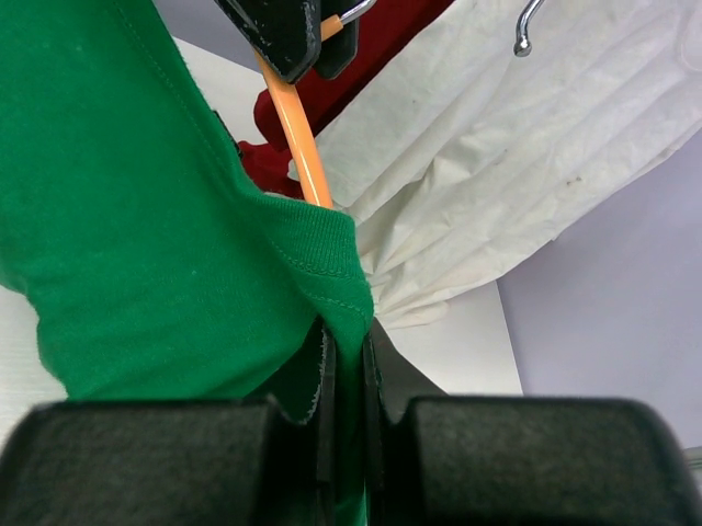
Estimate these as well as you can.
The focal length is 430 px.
Distance (the spot at (211, 282), the spot at (489, 242)) (cm): 42.5
the spot at (305, 254)-the spot at (505, 96) closer to camera: spot at (305, 254)
viewer distance to the spot at (211, 282) (cm): 14.9
the spot at (499, 111) depth (cm): 33.0
the spot at (505, 96) distance from the spot at (351, 398) (cm): 28.6
